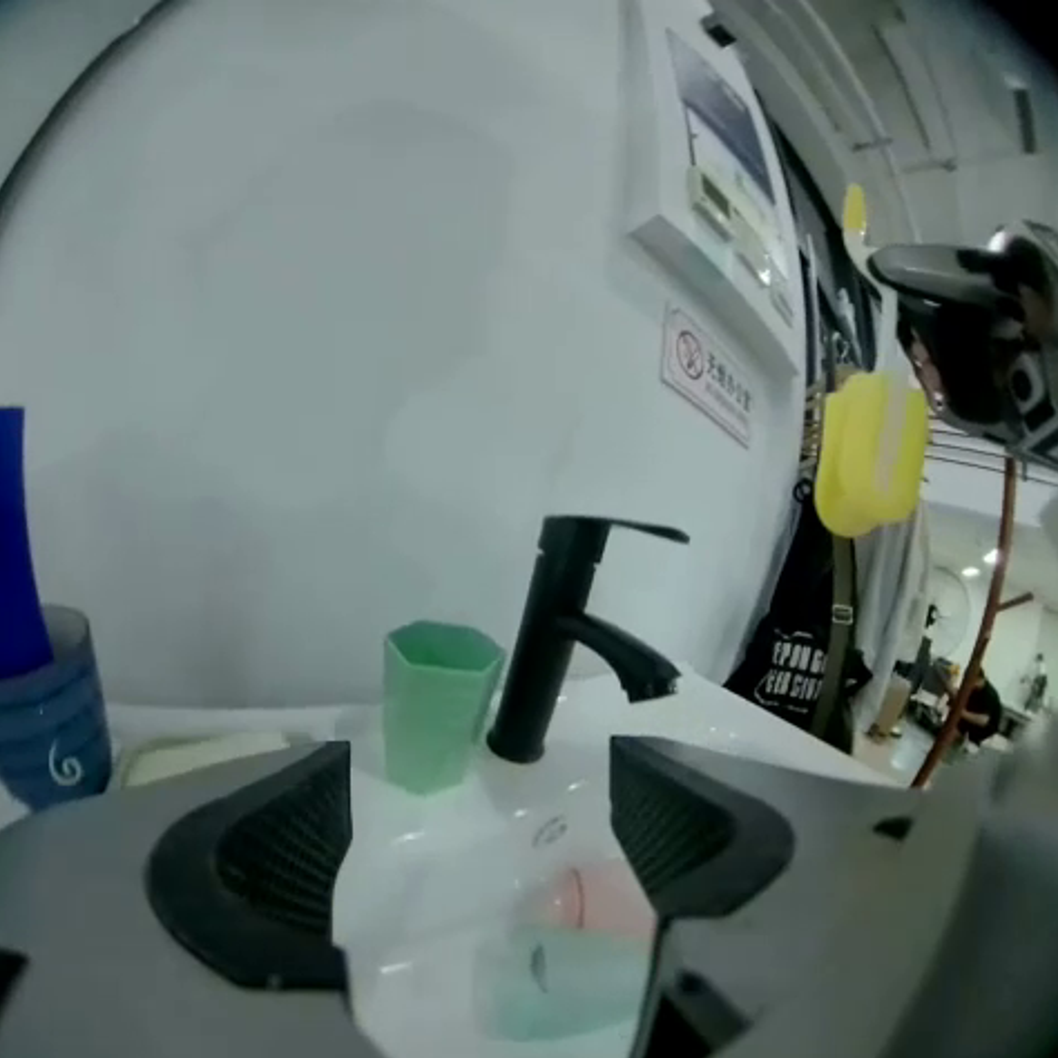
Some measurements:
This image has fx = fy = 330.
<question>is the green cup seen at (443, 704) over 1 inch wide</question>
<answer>yes</answer>
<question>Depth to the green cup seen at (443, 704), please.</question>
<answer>Depth: 16.6 centimetres.</answer>
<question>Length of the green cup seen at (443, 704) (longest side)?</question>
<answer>10.5 centimetres, roughly.</answer>
